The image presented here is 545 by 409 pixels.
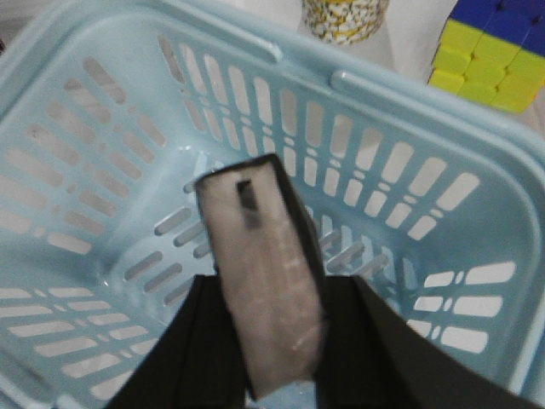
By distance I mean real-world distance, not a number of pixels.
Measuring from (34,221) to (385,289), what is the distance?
0.274m

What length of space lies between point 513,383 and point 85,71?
0.946 ft

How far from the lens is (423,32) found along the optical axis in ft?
1.438

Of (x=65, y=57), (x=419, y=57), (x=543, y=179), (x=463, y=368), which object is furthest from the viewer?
(x=419, y=57)

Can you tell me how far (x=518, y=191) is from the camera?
0.205m

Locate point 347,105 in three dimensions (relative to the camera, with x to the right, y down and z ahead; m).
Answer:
(0.042, -0.049, 0.231)

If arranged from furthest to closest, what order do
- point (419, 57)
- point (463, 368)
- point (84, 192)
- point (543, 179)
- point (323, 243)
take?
point (419, 57) > point (323, 243) > point (84, 192) > point (543, 179) > point (463, 368)

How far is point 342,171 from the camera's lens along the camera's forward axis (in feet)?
1.000

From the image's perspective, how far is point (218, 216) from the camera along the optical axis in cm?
9.6

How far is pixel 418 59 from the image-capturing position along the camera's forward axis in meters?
0.429

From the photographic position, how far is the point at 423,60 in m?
0.428

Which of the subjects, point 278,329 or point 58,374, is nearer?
point 278,329

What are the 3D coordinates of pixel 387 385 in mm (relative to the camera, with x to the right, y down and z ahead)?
(22, 35, 78)

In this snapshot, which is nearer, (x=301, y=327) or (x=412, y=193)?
(x=301, y=327)

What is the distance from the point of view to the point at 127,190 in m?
0.372

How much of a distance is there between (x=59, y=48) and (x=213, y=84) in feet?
0.316

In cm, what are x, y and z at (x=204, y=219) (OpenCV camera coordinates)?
(-1.5, 0.6, 9.8)

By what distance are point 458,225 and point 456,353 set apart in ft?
0.276

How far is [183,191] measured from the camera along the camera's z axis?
0.395m

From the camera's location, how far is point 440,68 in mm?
384

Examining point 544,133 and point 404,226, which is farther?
point 544,133

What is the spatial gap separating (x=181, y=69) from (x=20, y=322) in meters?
0.187

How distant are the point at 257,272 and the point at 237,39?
18.2 centimetres
